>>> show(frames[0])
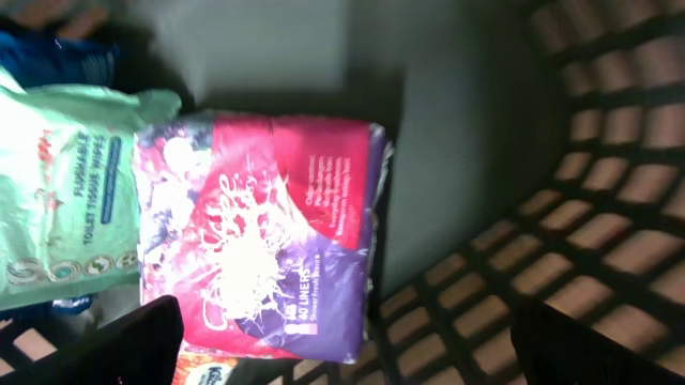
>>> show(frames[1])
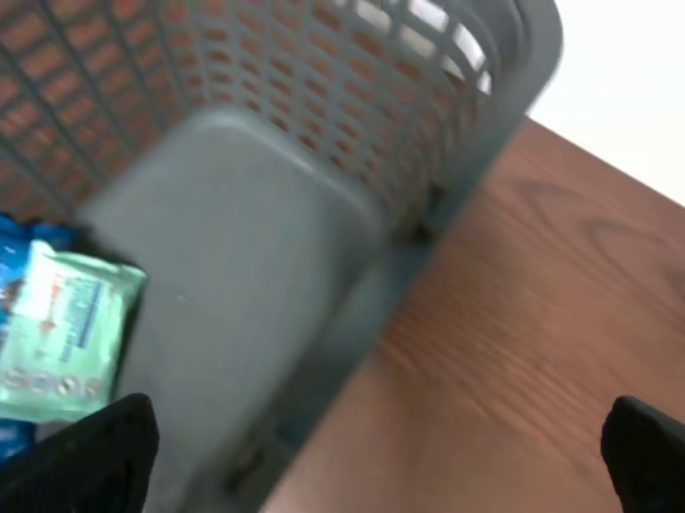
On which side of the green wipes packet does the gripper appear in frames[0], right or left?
right

